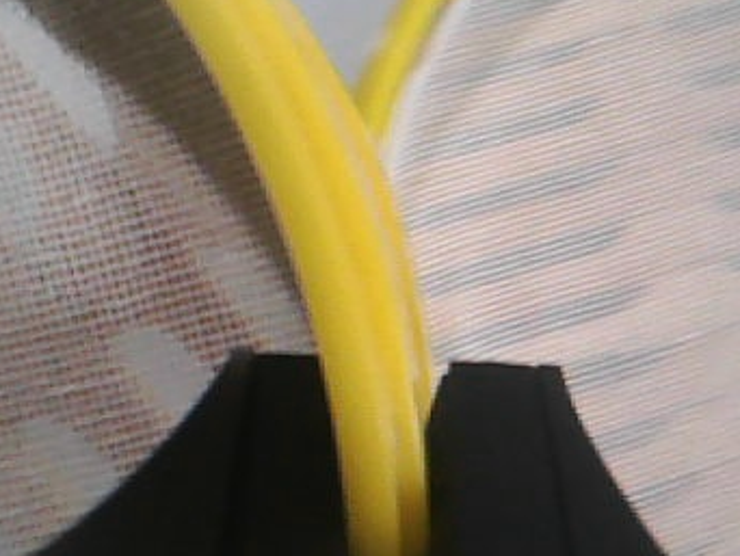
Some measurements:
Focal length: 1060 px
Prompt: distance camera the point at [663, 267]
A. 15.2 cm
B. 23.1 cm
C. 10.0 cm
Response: B.

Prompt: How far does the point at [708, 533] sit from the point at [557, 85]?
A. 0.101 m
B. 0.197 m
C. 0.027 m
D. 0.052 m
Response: A.

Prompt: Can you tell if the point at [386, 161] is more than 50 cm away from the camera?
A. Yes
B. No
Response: B.

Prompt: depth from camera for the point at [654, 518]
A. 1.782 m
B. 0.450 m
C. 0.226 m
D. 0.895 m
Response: C.

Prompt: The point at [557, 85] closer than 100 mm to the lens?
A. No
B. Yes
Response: A.

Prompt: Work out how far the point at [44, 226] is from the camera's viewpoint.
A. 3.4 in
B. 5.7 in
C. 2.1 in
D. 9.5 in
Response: B.

